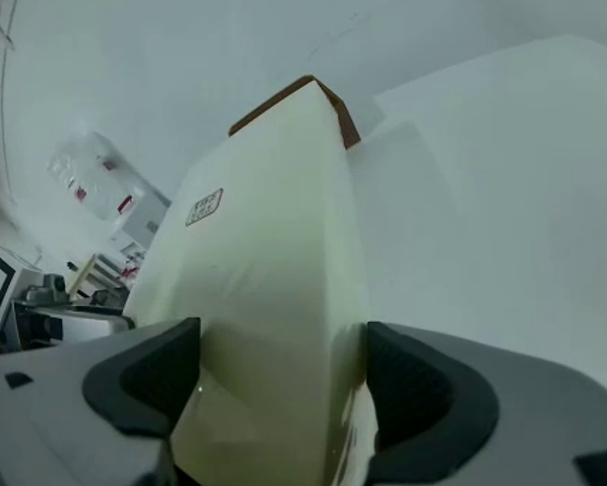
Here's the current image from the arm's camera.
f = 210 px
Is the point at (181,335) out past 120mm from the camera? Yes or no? no
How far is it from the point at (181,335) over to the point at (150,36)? 903mm
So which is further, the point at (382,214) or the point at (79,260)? the point at (79,260)
